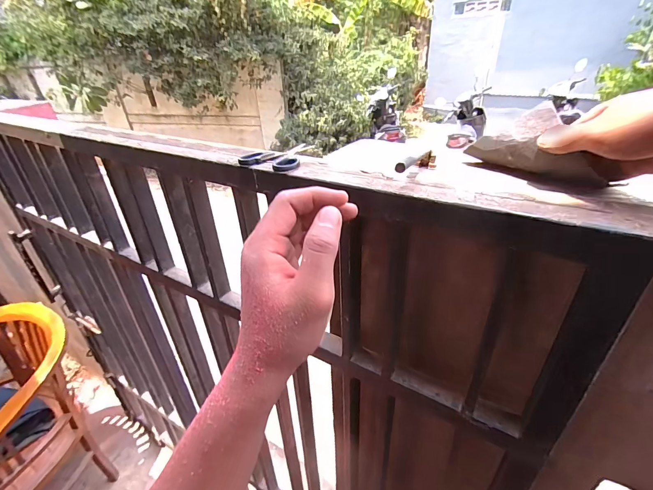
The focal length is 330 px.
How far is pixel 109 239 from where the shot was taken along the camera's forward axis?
0.841m

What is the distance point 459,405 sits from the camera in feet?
1.419

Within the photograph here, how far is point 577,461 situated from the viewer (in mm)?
459

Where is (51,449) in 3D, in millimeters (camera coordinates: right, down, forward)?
(-1067, 793, 1277)

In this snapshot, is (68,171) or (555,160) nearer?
(555,160)

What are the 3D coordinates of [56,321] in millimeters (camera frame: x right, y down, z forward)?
(-1066, 301, 1299)

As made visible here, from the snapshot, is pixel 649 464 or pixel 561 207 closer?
pixel 561 207

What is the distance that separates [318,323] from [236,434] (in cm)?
9.8

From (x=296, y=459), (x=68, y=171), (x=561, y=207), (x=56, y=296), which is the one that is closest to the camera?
(x=561, y=207)

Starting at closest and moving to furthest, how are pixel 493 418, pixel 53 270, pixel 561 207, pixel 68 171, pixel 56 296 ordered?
pixel 561 207, pixel 493 418, pixel 68 171, pixel 53 270, pixel 56 296

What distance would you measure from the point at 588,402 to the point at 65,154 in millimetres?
1022

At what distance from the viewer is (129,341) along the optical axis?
1.221 m

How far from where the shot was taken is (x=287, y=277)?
0.739 ft

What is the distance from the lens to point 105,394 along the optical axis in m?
2.135

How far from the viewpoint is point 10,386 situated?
1606mm

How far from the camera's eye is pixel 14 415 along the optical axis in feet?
3.543

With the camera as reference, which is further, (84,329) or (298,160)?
(84,329)

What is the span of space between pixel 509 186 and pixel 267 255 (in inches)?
10.27

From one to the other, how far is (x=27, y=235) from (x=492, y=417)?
5.116 ft

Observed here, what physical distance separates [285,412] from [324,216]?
2.326ft

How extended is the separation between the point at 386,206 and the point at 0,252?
249.9 centimetres

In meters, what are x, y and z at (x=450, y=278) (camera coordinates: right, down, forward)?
(0.161, 0.043, 0.426)

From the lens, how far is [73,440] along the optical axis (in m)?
1.368
